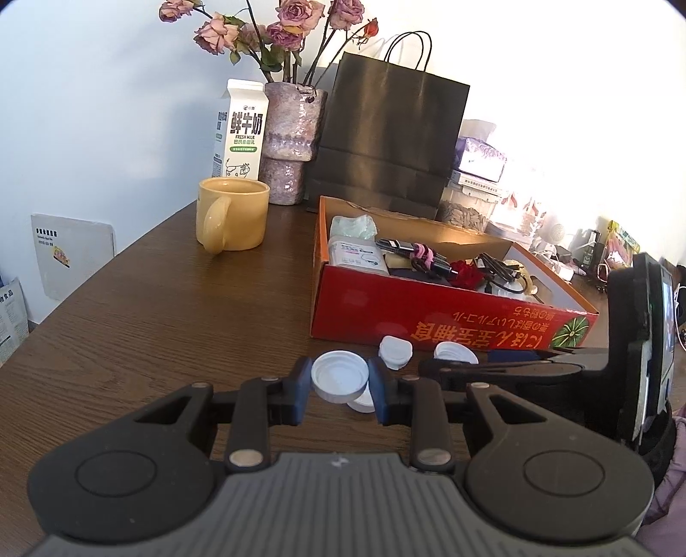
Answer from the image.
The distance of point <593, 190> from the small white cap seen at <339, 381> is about 95.8 centimeters.
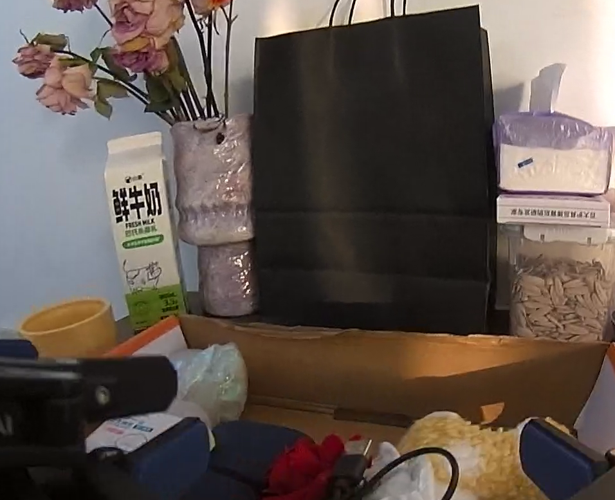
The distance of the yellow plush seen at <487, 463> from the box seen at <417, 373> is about 12.1 centimeters.
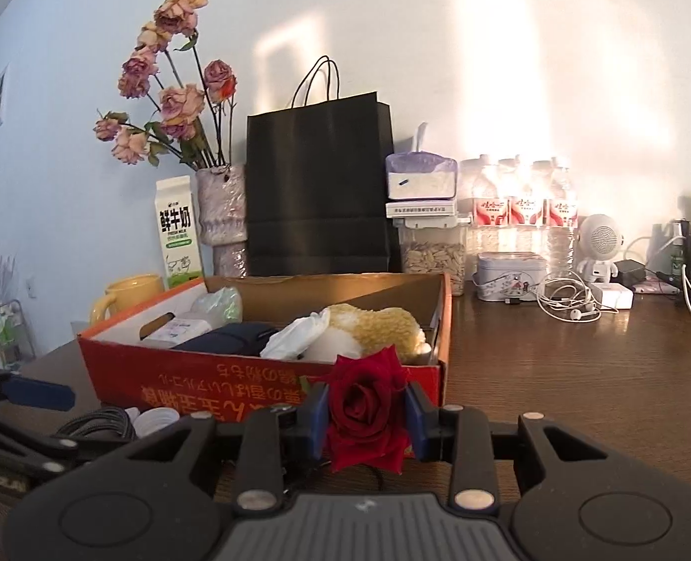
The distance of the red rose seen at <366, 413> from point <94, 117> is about 120.4 centimeters.
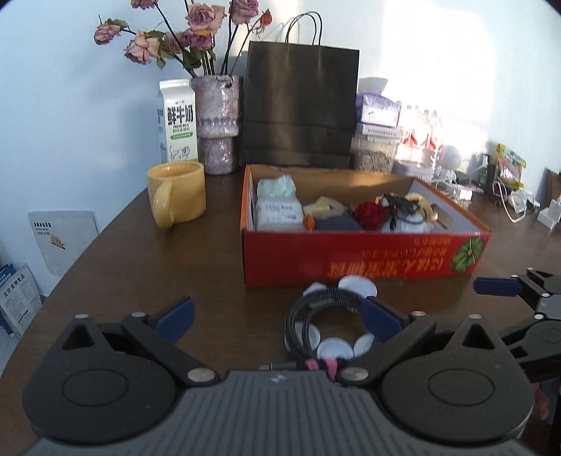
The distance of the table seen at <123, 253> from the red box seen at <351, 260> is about 28.9 centimeters.
